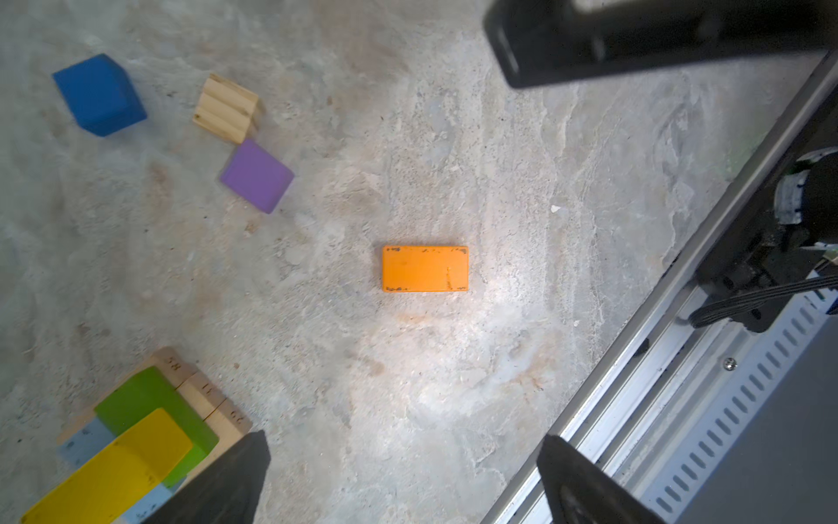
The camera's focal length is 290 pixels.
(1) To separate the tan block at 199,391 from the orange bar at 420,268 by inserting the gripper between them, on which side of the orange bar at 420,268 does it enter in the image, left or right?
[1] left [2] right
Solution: 1
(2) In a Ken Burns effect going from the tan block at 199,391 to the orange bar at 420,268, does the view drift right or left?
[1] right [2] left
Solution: 1
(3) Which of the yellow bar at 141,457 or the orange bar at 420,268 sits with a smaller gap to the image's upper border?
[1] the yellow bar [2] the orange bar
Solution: 2
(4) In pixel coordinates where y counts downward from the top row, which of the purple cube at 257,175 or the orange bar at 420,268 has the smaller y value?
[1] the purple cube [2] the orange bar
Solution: 1
